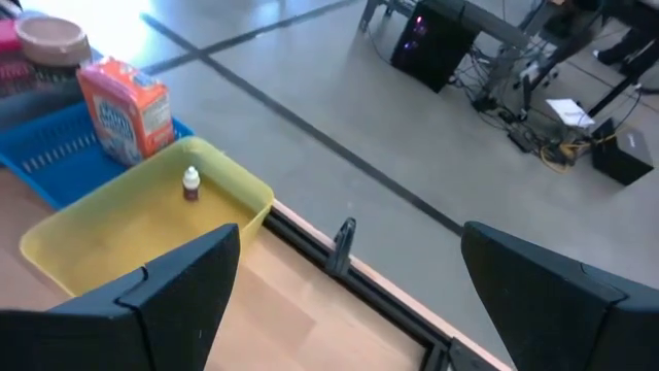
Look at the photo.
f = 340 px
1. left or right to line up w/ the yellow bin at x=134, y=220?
left
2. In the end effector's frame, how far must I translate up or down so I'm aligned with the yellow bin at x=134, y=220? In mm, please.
down: 106mm
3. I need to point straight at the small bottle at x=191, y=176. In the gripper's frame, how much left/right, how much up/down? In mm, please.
left: 159mm / down: 66mm
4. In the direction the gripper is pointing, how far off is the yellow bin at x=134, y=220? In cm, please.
around 22.3cm
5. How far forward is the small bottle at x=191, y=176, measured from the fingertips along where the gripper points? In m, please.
around 0.248m
